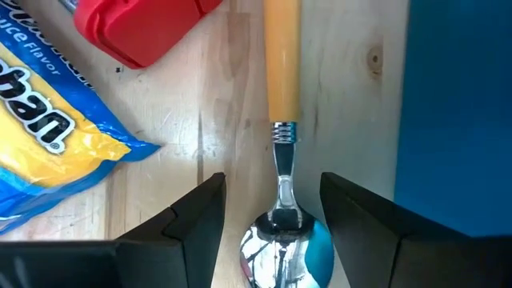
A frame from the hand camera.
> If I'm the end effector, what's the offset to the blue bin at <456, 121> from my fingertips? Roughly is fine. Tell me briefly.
Travel 8 centimeters right, 3 centimeters up and 1 centimeter forward.
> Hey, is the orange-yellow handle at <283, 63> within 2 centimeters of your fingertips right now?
Nope.
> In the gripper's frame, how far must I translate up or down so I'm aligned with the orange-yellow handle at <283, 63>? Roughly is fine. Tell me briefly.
The gripper should go 5 centimeters up.
